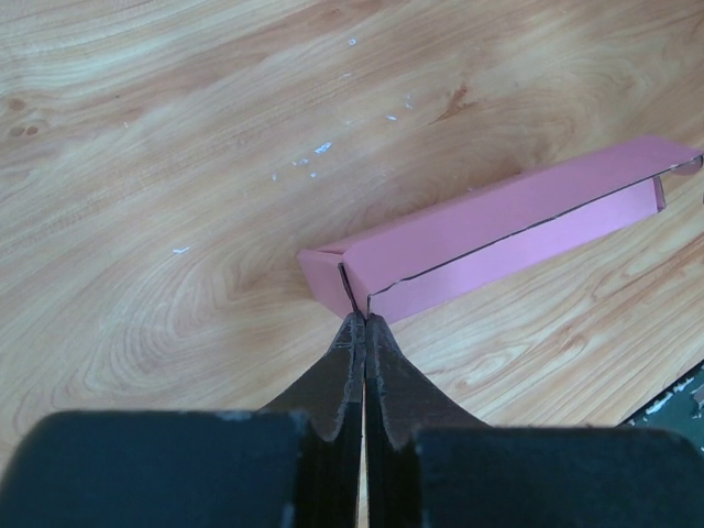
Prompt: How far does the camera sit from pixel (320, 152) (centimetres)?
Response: 22.5 centimetres

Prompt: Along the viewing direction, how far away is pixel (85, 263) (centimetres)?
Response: 20.2 centimetres

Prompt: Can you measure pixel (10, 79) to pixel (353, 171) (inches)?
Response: 5.7 inches

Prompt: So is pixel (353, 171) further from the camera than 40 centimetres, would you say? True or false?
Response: False

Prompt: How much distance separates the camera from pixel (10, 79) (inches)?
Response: 7.7 inches

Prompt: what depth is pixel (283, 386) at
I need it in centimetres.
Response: 22.1 centimetres

